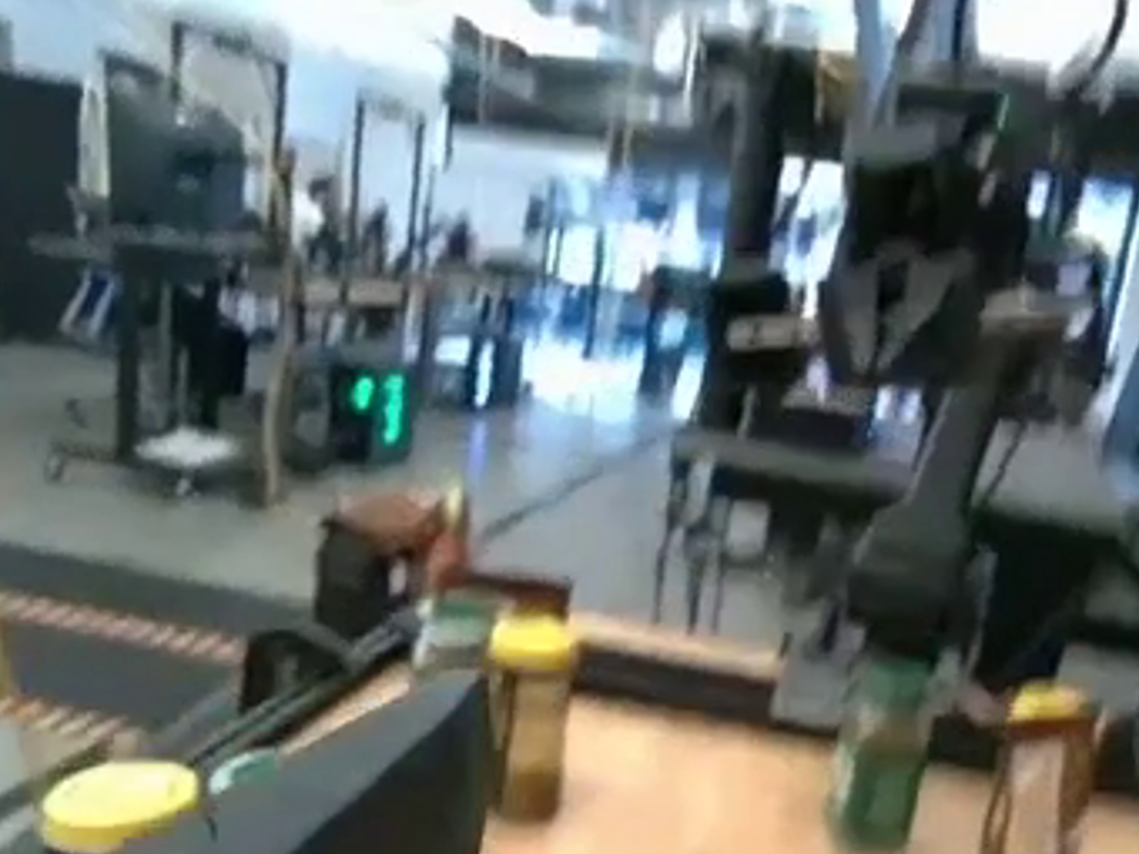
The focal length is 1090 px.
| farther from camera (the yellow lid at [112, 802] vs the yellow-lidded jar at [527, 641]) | The yellow-lidded jar |
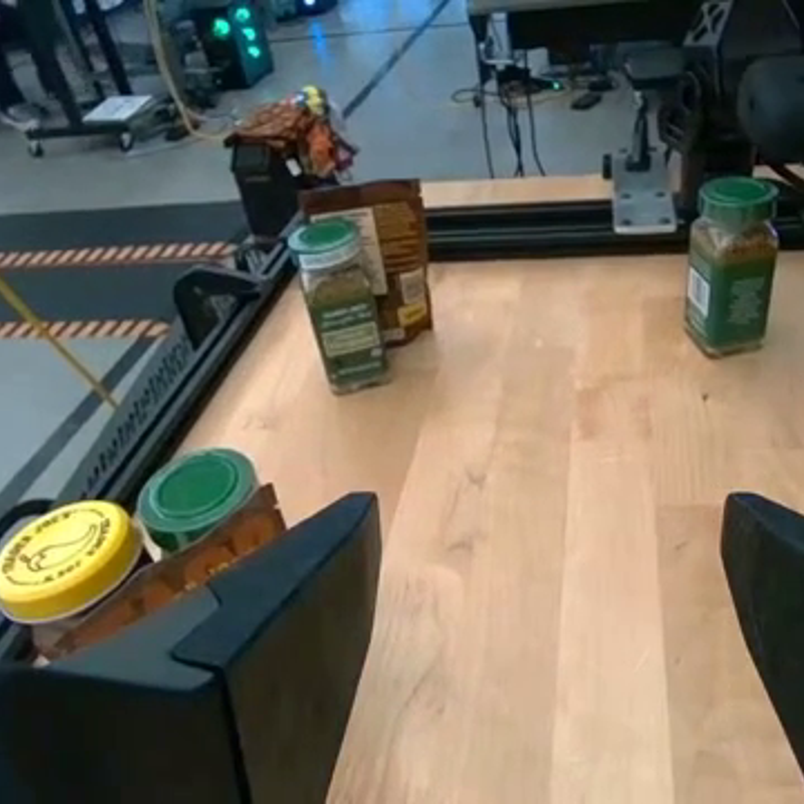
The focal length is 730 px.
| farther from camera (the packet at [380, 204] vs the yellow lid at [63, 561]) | The packet |
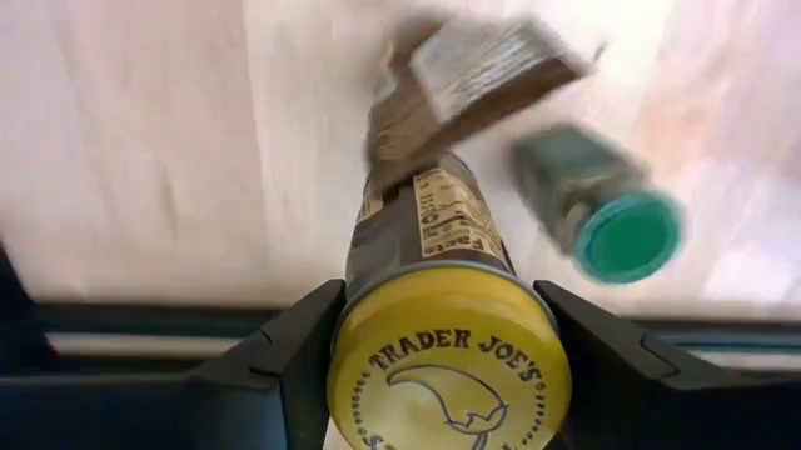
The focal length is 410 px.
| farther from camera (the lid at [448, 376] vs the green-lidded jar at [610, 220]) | The green-lidded jar |
